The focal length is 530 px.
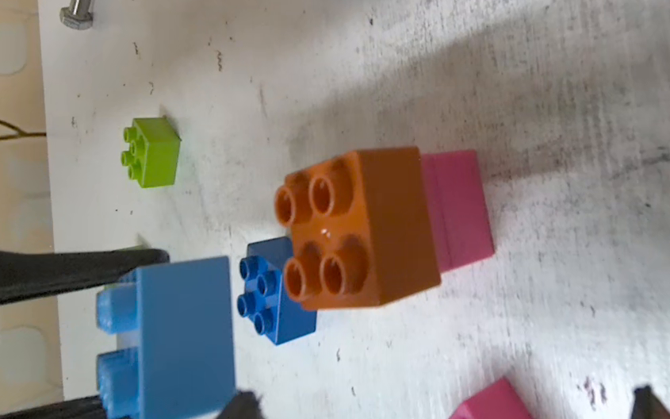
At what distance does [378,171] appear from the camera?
0.394 feet

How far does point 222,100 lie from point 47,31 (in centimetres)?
46.0

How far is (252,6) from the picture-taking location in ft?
0.880

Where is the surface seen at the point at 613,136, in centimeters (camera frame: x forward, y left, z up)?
(12.3, -7.0, 1.6)

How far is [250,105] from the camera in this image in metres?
0.279

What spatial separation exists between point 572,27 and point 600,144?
0.099 feet

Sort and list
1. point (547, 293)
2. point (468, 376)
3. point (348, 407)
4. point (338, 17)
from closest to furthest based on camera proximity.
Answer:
point (547, 293), point (468, 376), point (338, 17), point (348, 407)

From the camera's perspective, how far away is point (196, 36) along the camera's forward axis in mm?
325

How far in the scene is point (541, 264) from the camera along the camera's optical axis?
0.478 ft

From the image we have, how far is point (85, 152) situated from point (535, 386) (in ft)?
1.623

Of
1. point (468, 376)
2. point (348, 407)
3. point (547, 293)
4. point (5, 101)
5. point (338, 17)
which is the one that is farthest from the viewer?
point (5, 101)

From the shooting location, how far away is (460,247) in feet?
0.502

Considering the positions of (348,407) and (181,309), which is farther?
(348,407)

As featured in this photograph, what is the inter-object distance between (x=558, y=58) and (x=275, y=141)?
156mm

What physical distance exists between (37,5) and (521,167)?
2.509 feet

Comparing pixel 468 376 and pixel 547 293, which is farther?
pixel 468 376

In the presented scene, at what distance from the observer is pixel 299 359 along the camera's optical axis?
0.858 ft

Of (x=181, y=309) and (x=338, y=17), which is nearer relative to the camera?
(x=181, y=309)

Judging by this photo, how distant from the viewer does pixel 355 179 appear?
0.119 m

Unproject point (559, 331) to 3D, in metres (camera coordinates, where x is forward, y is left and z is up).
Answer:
(0.144, -0.063, -0.032)

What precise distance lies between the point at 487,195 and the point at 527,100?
0.031 m

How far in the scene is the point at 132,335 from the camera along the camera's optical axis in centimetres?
16.8

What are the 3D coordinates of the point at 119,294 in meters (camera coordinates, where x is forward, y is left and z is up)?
(0.166, 0.056, -0.020)
